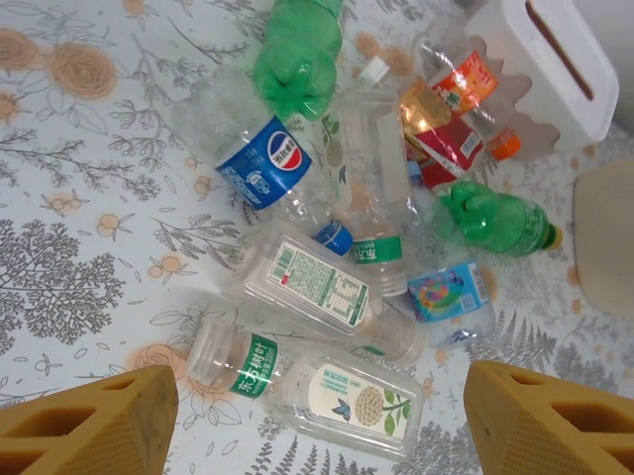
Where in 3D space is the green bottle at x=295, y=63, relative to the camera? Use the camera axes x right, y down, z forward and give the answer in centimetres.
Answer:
[-1.2, -12.0, 26.8]
